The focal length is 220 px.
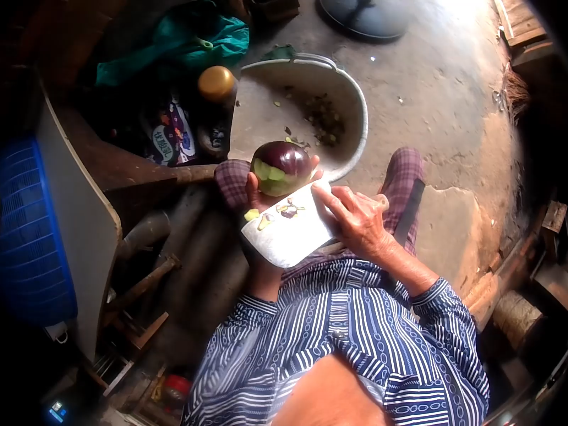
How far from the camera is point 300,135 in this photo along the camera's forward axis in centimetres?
76.2

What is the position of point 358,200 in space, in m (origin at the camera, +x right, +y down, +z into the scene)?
(0.106, -0.018, 0.297)

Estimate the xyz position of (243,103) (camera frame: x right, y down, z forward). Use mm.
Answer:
(-130, -372, 659)

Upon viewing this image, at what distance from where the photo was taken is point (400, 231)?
442 millimetres

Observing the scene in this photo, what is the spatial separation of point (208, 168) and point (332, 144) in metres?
0.467

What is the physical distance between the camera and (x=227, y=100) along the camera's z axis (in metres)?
0.655

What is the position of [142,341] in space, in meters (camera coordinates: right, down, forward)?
(-0.728, 0.668, 0.804)

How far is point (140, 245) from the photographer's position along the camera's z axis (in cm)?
70.6

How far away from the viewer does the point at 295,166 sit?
12.03 inches

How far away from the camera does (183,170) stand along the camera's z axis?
494 mm

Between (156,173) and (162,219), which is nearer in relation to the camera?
(156,173)

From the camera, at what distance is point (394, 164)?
1.571 ft

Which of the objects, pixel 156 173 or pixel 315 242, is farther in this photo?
pixel 156 173

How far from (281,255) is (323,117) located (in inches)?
26.13

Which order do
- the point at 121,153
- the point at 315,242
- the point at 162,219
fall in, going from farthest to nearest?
the point at 162,219 → the point at 121,153 → the point at 315,242

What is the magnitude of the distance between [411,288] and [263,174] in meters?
0.301

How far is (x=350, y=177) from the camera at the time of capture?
0.824 meters

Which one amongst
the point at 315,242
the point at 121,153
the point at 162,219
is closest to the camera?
the point at 315,242

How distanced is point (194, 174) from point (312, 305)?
1.403ft

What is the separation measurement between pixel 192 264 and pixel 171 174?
68.4cm

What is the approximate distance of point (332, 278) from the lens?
37.9 centimetres

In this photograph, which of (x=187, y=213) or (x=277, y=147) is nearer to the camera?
(x=277, y=147)

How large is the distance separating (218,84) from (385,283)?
72.6 cm
